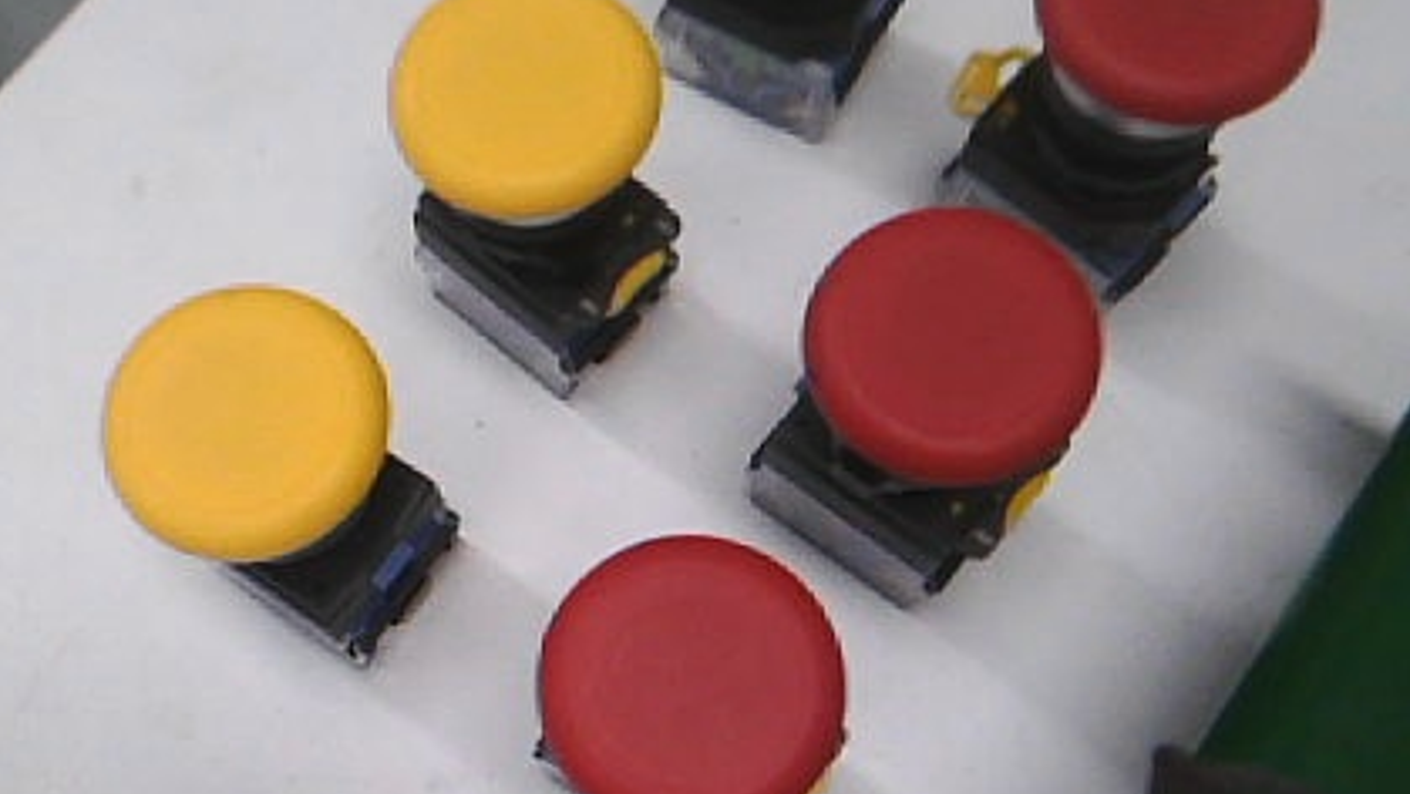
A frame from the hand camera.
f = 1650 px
To have a horizontal scan of the image reach the yellow round-capped button near [250, 402] before the red button near [691, 671], should it begin at the right or left edge?

Left

If the arm is centered on the red button near [691, 671] and needs to be centered on the yellow round-capped button near [250, 402], does it move right or left in the camera view?

Left

If the items were listed from top to bottom as they appear in the image, would the red button near [691, 671] come after the yellow round-capped button near [250, 402]?

Yes

